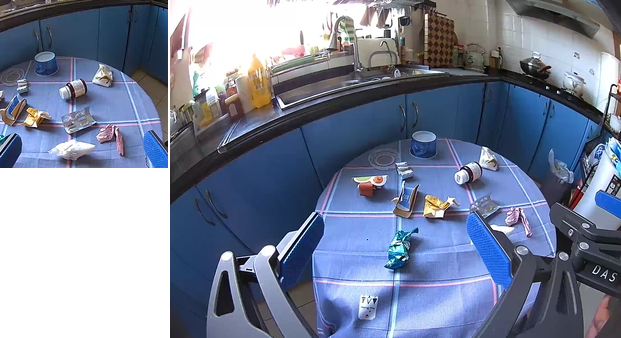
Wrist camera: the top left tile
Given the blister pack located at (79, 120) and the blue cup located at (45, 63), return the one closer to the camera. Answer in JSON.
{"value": "blister pack"}
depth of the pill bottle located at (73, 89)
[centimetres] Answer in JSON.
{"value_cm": 39.8}
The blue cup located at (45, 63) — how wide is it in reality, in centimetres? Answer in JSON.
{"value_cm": 7.4}
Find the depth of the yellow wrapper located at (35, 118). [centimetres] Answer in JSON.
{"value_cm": 34.9}
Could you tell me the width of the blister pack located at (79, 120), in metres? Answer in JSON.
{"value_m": 0.045}
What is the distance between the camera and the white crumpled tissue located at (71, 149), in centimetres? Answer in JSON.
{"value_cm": 26.8}
